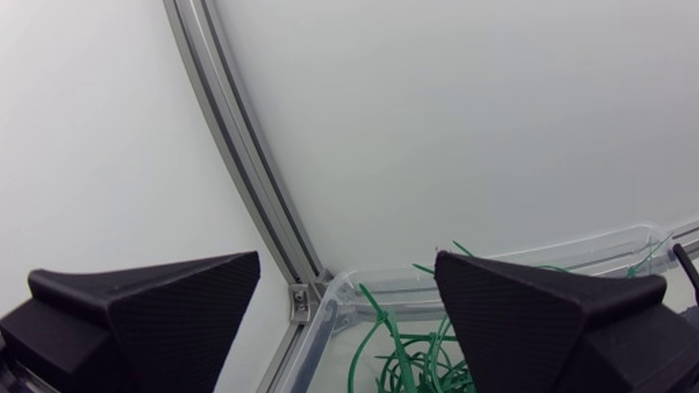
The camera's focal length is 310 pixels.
What's the distance to point 148,8 from the camera position? Answer in millimeters. No need to be exact.
223 mm.
Going by depth from the camera, is point 407,22 the nearer one relative to point 238,49? Write 1 for yes and 0 for no.
1
Of point 244,188 and point 112,201, which sits deeper in the scene?
Point 244,188.
